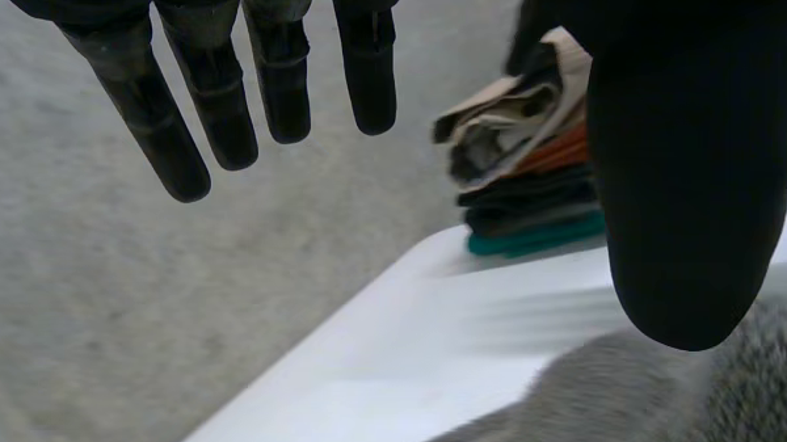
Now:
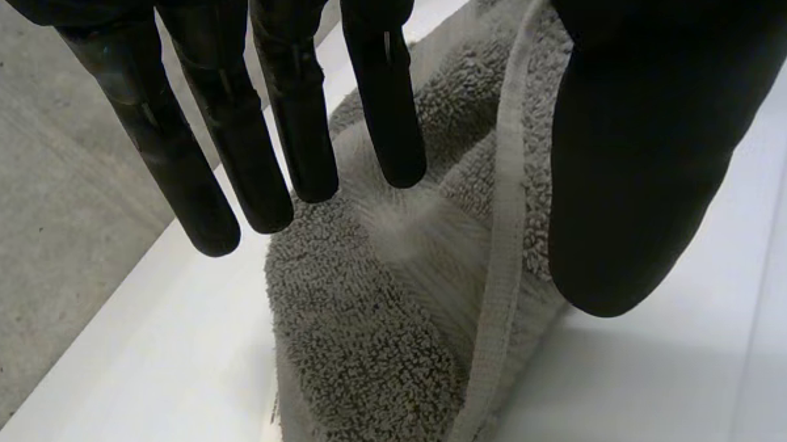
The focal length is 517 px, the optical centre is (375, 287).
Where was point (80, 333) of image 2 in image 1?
out of view
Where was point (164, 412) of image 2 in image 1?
out of view
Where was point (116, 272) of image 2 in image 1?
out of view
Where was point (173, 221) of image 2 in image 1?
out of view
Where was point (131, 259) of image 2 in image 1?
out of view
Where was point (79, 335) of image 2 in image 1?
out of view
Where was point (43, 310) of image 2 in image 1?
out of view
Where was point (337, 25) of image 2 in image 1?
[328, 321]
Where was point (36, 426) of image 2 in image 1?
out of view
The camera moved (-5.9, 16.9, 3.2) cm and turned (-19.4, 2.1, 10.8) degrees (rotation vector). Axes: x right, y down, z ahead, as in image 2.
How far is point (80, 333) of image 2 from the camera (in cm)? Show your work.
Same point in image 1: out of view, so can't triangulate
Depth by eye ≈ 50.4 cm
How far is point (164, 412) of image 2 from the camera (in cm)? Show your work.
Same point in image 1: out of view, so can't triangulate
Depth by eye ≈ 31.5 cm
